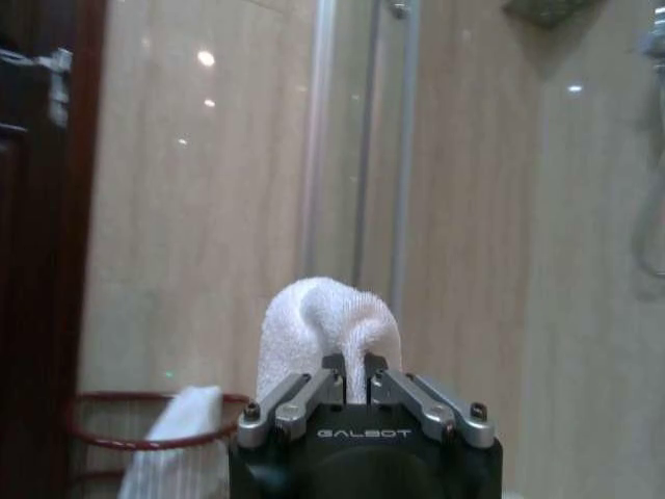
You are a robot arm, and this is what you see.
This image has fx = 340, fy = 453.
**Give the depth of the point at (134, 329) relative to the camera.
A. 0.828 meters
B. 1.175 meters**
A. 0.828 meters

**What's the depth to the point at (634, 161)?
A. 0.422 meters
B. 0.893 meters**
B. 0.893 meters

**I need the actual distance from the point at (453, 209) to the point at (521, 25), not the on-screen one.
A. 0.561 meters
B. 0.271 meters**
A. 0.561 meters

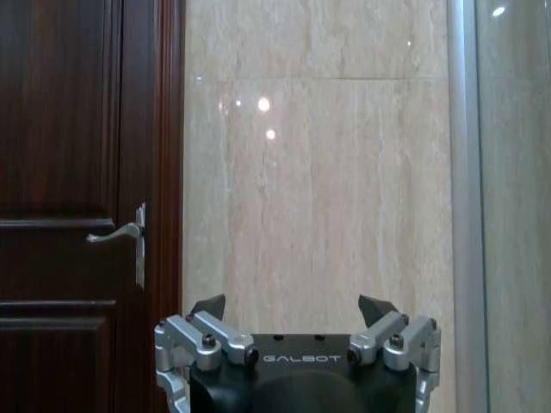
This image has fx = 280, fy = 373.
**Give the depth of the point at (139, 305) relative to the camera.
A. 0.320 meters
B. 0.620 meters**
B. 0.620 meters

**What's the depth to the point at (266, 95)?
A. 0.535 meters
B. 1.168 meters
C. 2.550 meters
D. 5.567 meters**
A. 0.535 meters

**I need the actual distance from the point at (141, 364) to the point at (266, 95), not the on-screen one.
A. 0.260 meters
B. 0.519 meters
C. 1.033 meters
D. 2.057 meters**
B. 0.519 meters

